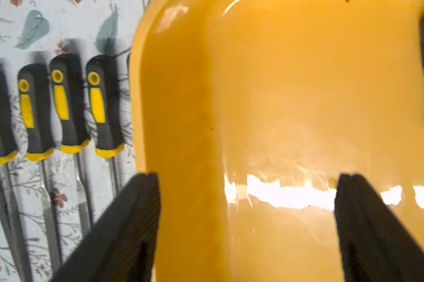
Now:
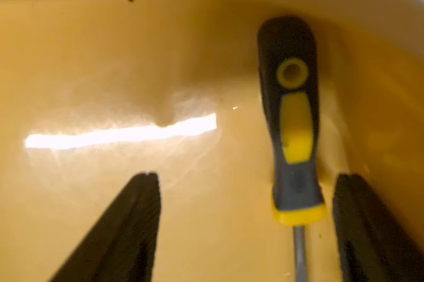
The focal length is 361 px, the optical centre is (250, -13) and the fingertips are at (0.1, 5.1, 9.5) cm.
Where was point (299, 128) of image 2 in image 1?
out of view
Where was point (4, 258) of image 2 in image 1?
[259, 147]
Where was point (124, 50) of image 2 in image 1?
[343, 30]
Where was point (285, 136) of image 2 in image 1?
out of view
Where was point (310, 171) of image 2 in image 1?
out of view
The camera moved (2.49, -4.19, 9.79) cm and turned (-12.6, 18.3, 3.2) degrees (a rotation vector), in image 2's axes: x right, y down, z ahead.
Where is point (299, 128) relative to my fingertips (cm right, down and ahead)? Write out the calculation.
Match in image 1: out of view, so can't triangulate
Estimated depth ≈ 9.8 cm
Right of the camera ≈ 1.3 cm
Down from the camera ≈ 3.6 cm
From the fingertips = (right, down, depth) − fingertips = (1.3, 3.6, 9.8) − (0.1, 5.1, 9.5) = (1.2, -1.5, 0.3) cm
Between the fingers? maybe
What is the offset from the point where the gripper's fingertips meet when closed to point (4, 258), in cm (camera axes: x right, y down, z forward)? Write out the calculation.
Match in image 1: (259, 147)
Lens distortion: small
With the camera's turn undone = (259, 147) rotated by (12.6, -18.3, -3.2) degrees = (150, 65)
Shift in y = 65 − 258 = -193 px
Pixels from centre = 65 − (-13) = 78 px
Depth = (focal length × move down − pixels from centre × move ahead) ÷ shift = (361 × (-4.19) − 78 × 9.79) ÷ (-193) = (-1512.59 − 763.62) ÷ (-193) = -2276.21 ÷ (-193) = 11.8 cm
Right of the camera ≈ -8.1 cm
Down from the camera ≈ 8.3 cm
From the fingertips = (right, down, depth) − fingertips = (-8.1, 8.3, 11.8) − (0.1, 5.1, 9.5) = (-8.2, 3.2, 2.3) cm
Between the fingers? no
